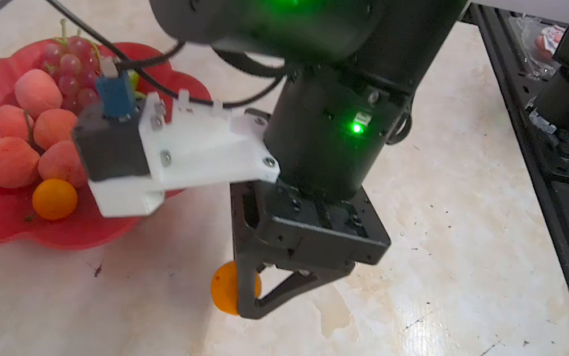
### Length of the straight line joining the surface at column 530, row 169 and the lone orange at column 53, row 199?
50.5cm

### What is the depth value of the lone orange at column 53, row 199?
29.7cm

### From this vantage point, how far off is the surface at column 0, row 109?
33.5cm

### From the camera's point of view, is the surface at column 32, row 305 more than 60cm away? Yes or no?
no

